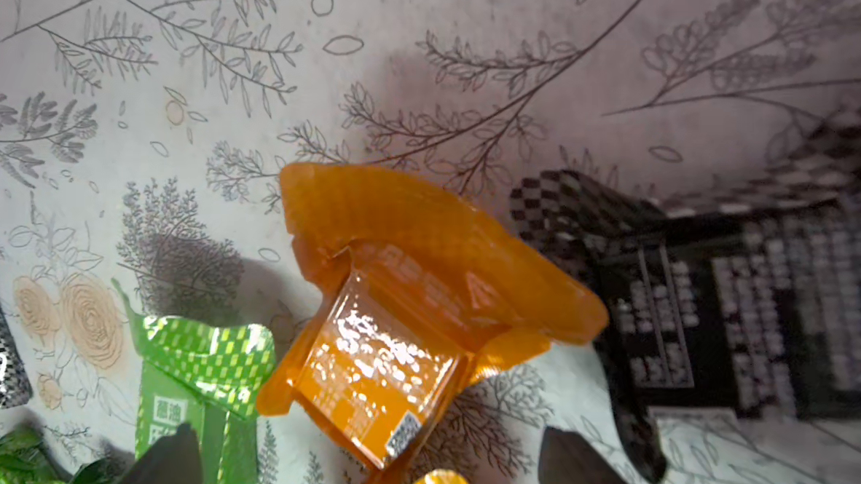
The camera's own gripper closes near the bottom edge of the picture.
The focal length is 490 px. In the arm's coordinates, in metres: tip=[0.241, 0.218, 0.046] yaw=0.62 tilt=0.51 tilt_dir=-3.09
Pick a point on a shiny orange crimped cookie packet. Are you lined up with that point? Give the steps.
Shiny orange crimped cookie packet: pixel (443, 303)
Spot straight below the gripper: (412, 393)
Offset right in the image ~ 0.005 m
Offset up in the image ~ 0.021 m
Image right, in the arm's axes = (cos(yaw), sin(yaw)) = (cos(0.62), sin(0.62)) = (0.814, 0.581)
Image up, in the arm's axes = (-sin(yaw), cos(yaw)) = (-0.581, 0.814)
Move = offset right * image right + offset up * image up = 0.005 * (0.814, 0.581) + 0.021 * (-0.581, 0.814) = (-0.008, 0.020) m
Goal = tip + move = (0.241, 0.218) + (-0.008, 0.020) = (0.233, 0.238) m
Length of the move = sqrt((-0.008)**2 + 0.020**2) = 0.022 m
Lined up (within 0.02 m)? 0.022 >= 0.02, so no
